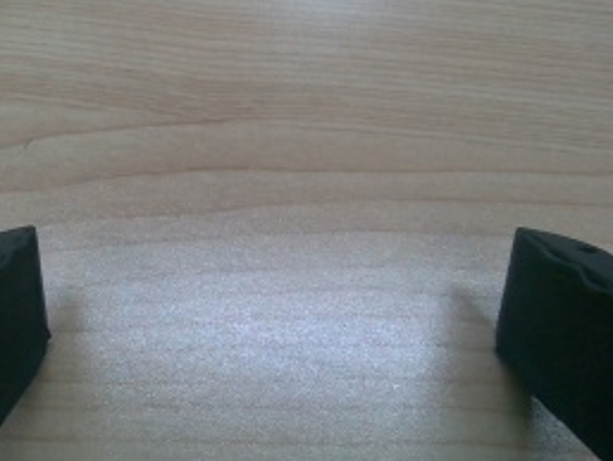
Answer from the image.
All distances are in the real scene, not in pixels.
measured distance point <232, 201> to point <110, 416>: 5.0 centimeters.
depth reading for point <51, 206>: 10.6 centimeters.
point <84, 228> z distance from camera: 10.5 centimeters.
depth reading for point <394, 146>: 12.5 centimeters.
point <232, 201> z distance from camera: 11.2 centimeters.
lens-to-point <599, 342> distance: 7.3 centimeters.
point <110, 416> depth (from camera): 8.9 centimeters.
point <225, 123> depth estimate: 12.2 centimeters.
